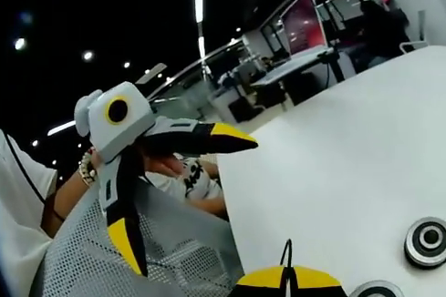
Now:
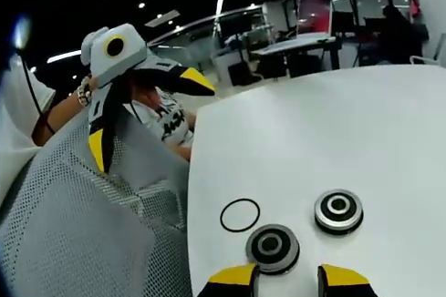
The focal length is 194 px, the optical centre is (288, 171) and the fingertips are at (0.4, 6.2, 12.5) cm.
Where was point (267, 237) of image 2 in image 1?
out of view
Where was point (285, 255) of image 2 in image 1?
out of view
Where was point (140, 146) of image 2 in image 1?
[167, 215]
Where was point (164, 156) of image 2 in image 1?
[197, 220]
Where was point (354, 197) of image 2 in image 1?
[441, 222]
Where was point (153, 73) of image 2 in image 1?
[171, 136]
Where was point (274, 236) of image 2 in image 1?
[377, 296]
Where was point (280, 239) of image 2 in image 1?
out of view
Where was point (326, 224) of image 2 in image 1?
[423, 262]
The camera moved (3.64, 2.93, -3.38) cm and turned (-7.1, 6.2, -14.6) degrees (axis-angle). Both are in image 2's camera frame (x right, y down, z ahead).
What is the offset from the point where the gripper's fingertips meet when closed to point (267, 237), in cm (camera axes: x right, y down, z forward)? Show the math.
In image 1: out of view, so can't triangulate
Depth by eye: about 14.8 cm
Right of the camera: about -1.6 cm
Down from the camera: about 5.3 cm
From the fingertips = (right, down, depth) - fingertips = (-1.6, 5.3, 14.8) - (0.4, 6.2, 12.5) = (-2.0, -0.9, 2.3) cm
Would the fingertips close on that exact spot? no
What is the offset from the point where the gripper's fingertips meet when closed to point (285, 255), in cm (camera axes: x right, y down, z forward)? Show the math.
In image 1: out of view, so can't triangulate
Depth by eye: about 13.5 cm
Right of the camera: about -0.2 cm
Down from the camera: about 6.3 cm
From the fingertips = (right, down, depth) - fingertips = (-0.2, 6.3, 13.5) - (0.4, 6.2, 12.5) = (-0.6, 0.1, 1.0) cm
Would the fingertips close on that exact spot? maybe
